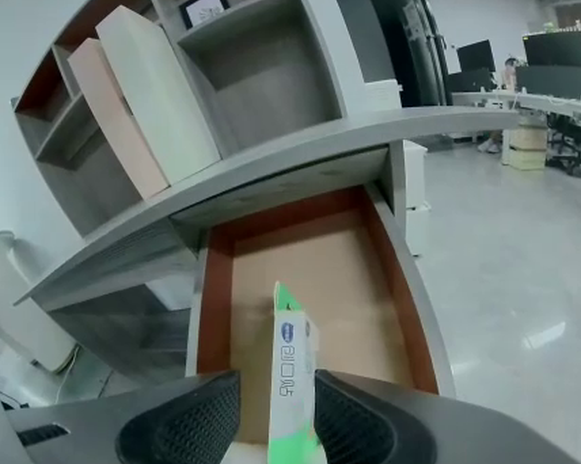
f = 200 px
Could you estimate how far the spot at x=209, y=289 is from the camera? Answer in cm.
19.7
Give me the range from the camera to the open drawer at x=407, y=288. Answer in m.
0.134
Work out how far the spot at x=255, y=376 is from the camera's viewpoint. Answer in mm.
170
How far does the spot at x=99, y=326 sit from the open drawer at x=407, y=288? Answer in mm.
860
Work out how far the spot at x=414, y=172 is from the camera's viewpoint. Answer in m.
0.787
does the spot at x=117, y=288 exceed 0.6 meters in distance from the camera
No.
